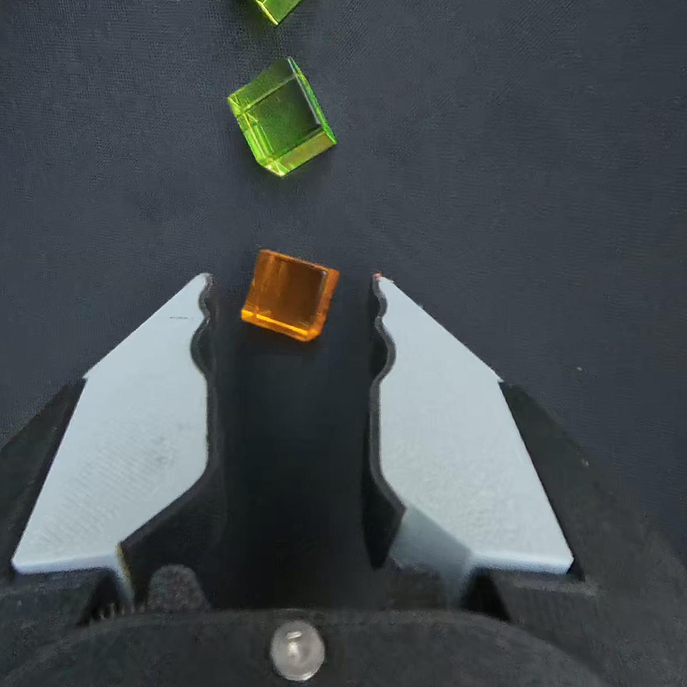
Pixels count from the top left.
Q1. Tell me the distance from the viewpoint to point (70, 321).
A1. approx. 18.9cm

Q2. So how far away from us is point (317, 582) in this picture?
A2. approx. 19.4cm

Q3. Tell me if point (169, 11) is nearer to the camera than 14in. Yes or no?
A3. yes

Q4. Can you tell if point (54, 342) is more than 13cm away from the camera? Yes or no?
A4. yes

